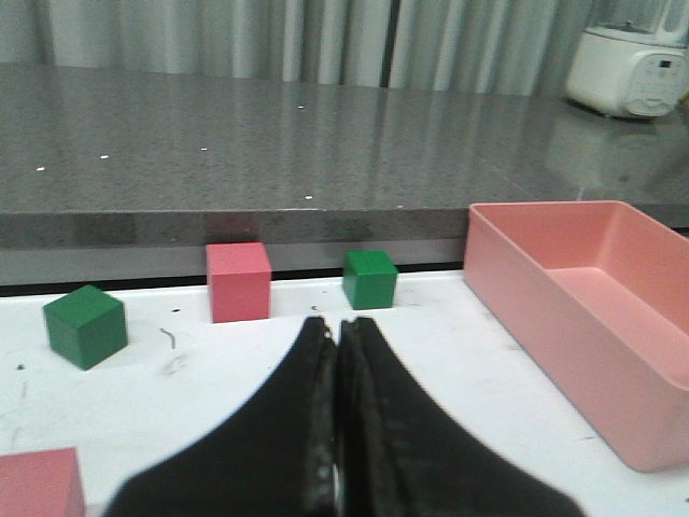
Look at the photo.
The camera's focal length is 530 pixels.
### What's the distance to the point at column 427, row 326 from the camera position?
~580 mm

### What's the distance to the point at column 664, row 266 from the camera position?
~656 mm

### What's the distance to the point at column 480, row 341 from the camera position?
~567 mm

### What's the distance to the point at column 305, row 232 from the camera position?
~606 mm

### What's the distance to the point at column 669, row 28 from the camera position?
~1164 mm

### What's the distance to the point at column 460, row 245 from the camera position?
~678 mm

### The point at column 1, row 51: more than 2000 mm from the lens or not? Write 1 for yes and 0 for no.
0

